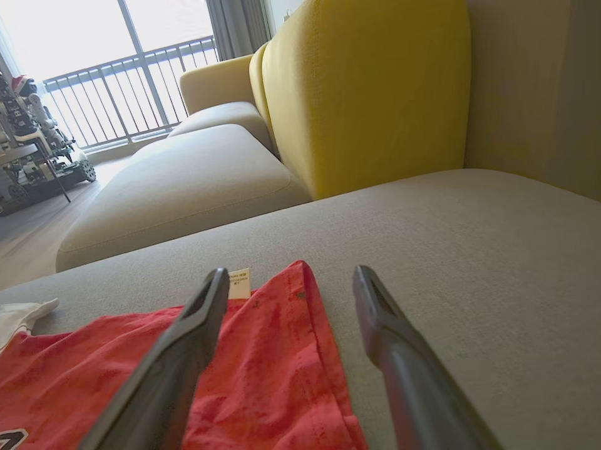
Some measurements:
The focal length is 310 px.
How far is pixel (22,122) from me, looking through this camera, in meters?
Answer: 2.089 meters.
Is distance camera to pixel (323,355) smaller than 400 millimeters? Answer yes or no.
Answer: Yes.
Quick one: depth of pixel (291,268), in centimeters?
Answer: 25.9 centimeters.
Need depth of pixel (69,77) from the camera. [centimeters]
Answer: 282.9 centimeters.
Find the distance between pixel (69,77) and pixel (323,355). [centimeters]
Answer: 377.8 centimeters.
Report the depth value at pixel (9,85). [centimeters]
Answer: 199.1 centimeters.
